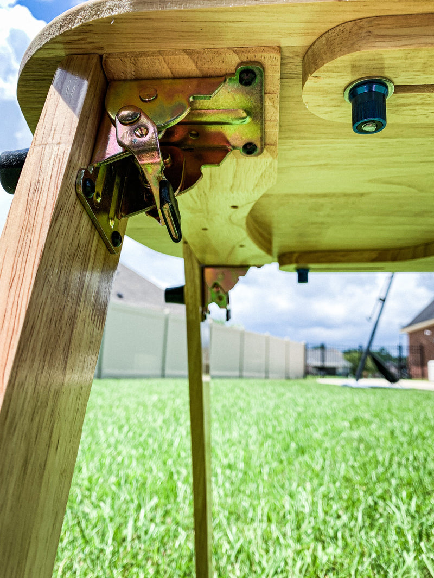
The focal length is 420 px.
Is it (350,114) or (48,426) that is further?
(350,114)

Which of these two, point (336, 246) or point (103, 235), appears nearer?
point (103, 235)

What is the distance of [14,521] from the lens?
0.27 m

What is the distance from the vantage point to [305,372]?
16969mm

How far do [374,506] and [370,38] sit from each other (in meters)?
1.81

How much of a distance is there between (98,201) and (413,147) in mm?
412

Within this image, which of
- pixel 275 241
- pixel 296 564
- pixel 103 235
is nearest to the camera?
pixel 103 235

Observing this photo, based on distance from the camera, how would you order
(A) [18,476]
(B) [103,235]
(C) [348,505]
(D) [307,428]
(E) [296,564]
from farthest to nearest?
(D) [307,428] > (C) [348,505] > (E) [296,564] > (B) [103,235] > (A) [18,476]

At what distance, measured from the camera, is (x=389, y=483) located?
6.35 ft

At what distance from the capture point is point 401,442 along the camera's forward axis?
275 centimetres

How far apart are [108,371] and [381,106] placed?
8127 mm

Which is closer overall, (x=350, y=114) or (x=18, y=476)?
(x=18, y=476)

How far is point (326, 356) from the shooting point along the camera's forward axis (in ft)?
66.1

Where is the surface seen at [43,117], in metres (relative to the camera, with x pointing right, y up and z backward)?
(-0.14, 0.14, -0.35)

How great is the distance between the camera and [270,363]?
47.5ft

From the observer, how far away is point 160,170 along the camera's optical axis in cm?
35

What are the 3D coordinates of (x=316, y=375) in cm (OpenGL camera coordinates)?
(440, -386, -1848)

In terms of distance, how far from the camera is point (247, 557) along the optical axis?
4.26 feet

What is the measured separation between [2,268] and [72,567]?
127 cm

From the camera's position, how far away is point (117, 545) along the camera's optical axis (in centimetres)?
135

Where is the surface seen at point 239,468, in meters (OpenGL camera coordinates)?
(0.11, -0.91, -2.11)

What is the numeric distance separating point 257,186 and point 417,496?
70.1 inches

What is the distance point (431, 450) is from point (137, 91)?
2.78 metres
